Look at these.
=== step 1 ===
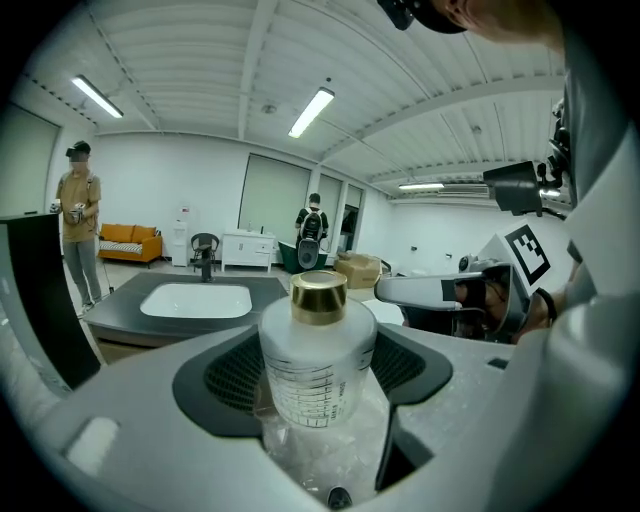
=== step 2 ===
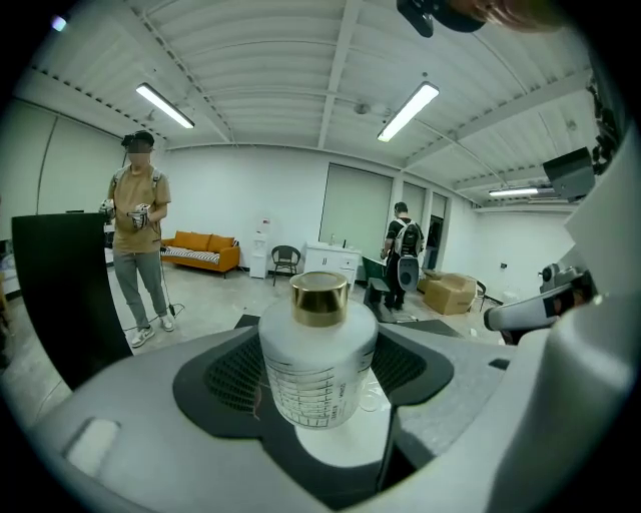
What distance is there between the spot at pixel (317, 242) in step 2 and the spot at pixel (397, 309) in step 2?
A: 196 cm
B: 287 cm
A
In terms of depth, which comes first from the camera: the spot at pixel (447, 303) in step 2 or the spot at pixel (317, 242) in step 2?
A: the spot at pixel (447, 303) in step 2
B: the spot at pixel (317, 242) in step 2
A
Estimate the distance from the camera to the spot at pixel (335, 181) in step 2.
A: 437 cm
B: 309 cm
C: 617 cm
B
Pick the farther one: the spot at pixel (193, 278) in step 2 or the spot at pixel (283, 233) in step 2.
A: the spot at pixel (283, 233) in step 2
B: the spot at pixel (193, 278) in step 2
A
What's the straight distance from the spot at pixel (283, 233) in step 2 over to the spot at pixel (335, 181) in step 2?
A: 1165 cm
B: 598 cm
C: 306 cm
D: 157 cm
D
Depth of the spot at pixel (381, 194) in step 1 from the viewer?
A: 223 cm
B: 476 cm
B
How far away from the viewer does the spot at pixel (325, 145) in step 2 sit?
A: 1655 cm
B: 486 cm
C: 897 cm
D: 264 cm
D
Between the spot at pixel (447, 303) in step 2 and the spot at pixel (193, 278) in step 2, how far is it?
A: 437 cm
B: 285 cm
A
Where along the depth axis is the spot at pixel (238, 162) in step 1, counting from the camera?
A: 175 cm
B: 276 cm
B
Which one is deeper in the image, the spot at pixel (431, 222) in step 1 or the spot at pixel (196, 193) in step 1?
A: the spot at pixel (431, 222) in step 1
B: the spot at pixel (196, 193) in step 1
A
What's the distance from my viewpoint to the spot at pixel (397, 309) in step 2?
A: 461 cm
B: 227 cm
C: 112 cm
B
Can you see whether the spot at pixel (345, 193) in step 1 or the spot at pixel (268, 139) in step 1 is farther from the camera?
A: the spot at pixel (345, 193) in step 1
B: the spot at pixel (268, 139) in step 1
A
